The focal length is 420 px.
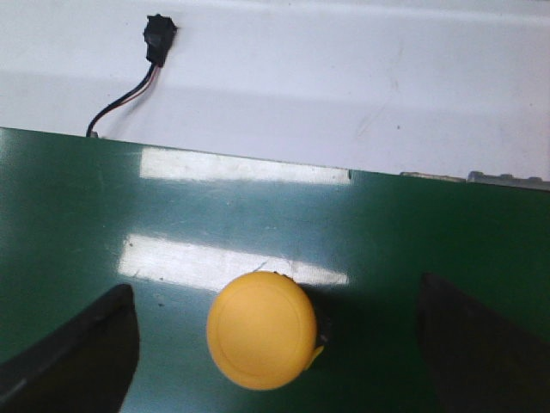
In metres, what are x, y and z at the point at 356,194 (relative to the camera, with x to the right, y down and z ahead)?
(0.044, -0.002, 0.223)

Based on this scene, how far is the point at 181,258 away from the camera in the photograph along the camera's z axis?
0.23 m

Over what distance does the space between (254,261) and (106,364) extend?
12.9 centimetres

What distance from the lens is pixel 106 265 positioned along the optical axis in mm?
236

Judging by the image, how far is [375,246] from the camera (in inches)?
8.48

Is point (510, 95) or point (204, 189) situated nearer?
point (204, 189)

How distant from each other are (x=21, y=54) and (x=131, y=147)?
201 mm

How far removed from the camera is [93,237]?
0.24 m

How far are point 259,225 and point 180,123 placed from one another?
138mm

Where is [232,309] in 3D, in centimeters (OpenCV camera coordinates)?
(-1.3, 3.7, 14.1)

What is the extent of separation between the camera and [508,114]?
11.39 inches

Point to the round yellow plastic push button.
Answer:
[262, 329]

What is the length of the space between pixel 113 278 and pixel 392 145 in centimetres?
19.9

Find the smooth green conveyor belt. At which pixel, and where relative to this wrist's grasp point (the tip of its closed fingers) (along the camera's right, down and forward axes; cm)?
(104, 207), offset (-9.9, -2.6, 12.8)

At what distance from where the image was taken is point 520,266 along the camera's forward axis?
0.666 feet

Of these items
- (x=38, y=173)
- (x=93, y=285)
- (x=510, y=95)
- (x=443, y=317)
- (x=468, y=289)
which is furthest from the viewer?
(x=510, y=95)

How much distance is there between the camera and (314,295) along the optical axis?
0.21 m

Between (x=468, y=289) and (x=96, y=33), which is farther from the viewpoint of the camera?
(x=96, y=33)

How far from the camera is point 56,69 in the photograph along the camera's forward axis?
0.36 meters
